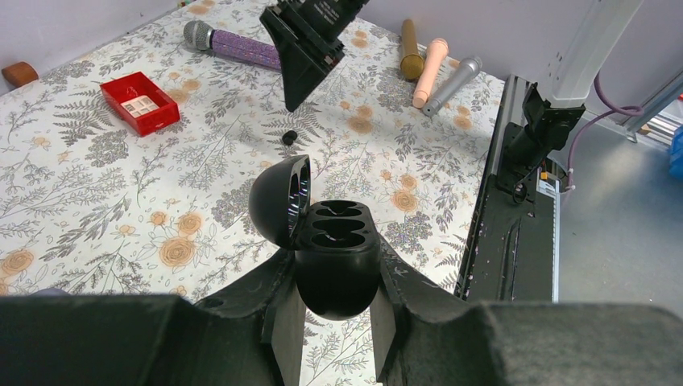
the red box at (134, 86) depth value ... 543 mm
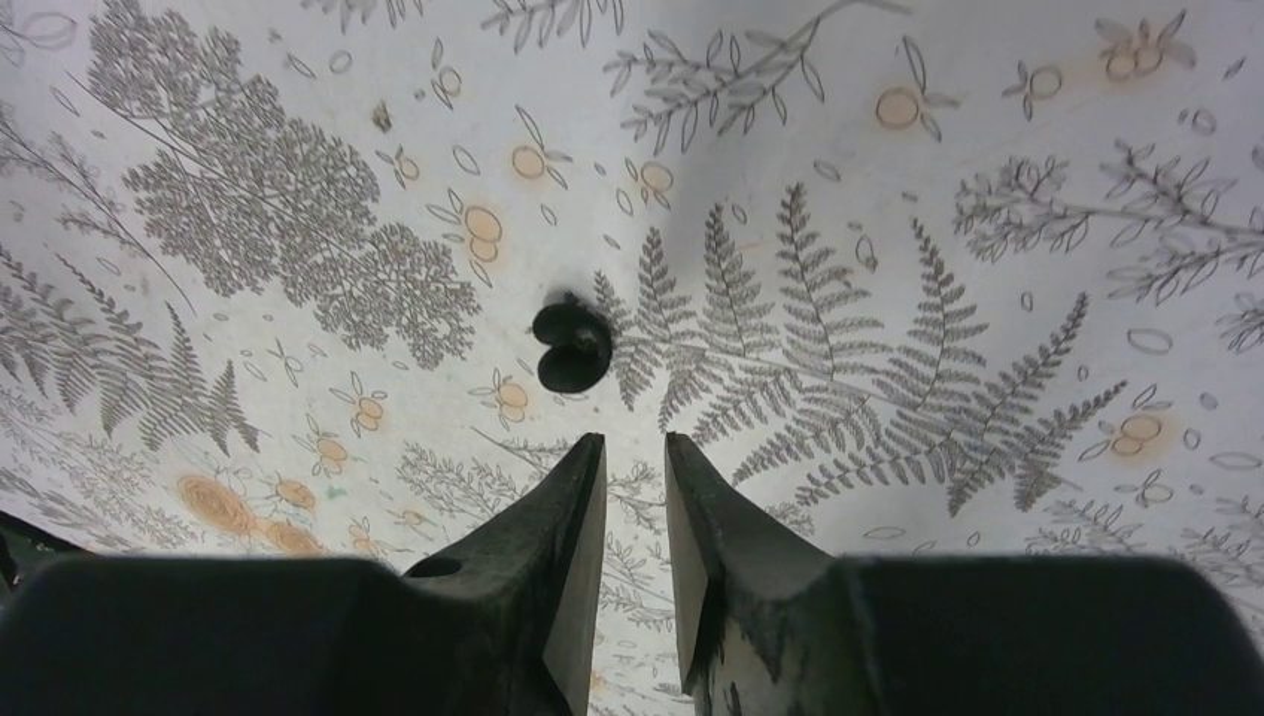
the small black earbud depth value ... 187 mm
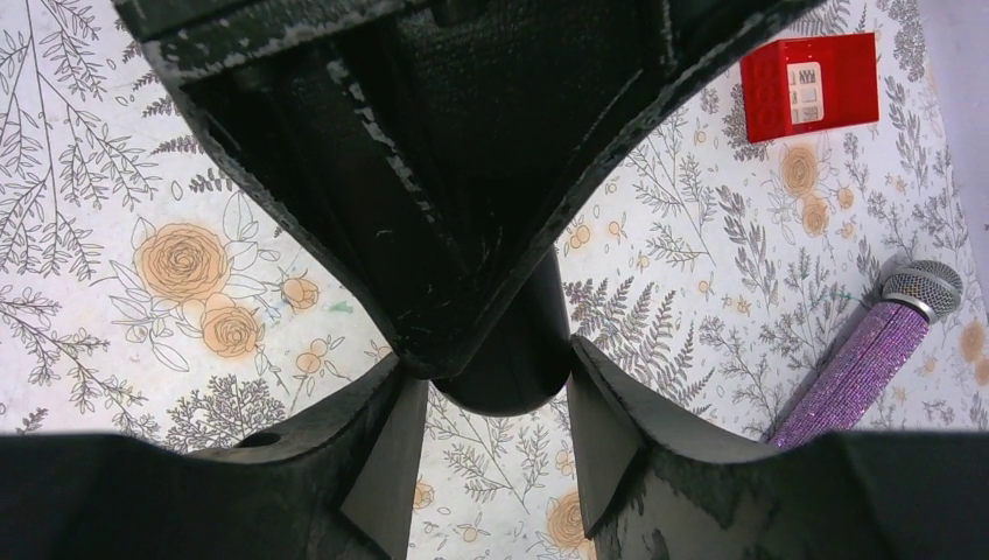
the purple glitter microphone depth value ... 402 mm
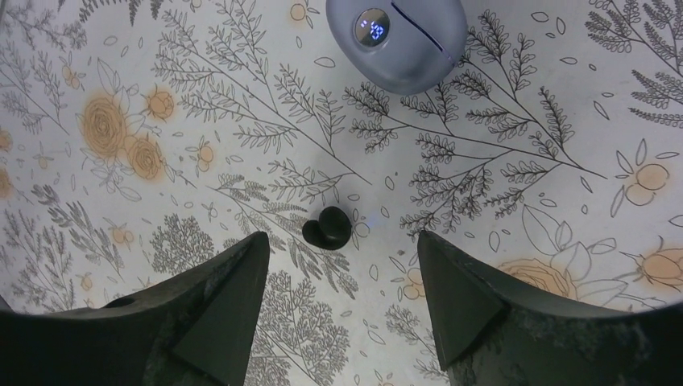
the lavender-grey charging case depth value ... 137 mm
